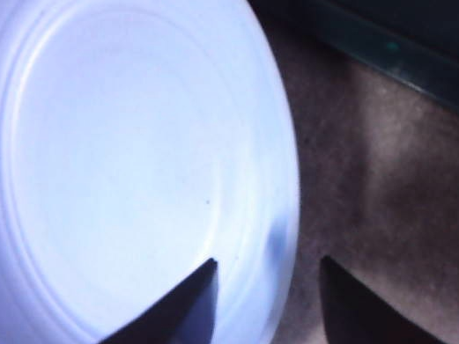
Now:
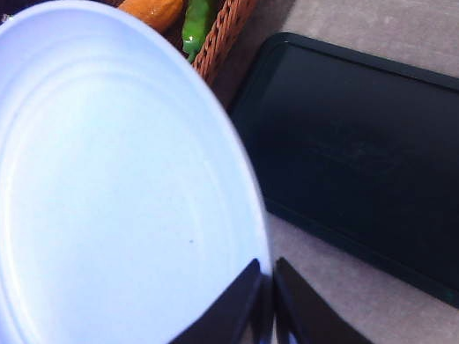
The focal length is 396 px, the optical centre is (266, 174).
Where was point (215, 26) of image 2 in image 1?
out of view
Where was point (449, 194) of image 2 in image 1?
out of view
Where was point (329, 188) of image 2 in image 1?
out of view
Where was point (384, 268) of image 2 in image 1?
out of view
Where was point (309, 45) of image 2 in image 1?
out of view
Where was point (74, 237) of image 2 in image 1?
out of view
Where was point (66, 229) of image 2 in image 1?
out of view
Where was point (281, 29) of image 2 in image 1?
out of view
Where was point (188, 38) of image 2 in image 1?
out of view
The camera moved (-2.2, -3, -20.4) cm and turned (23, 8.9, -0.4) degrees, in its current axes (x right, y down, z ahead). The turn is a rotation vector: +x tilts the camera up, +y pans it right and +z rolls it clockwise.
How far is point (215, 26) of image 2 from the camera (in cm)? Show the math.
Same point in image 1: out of view, so can't triangulate
Depth ≈ 34.4 cm
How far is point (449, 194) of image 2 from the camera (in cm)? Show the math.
Same point in image 1: out of view, so can't triangulate
Depth ≈ 29.5 cm
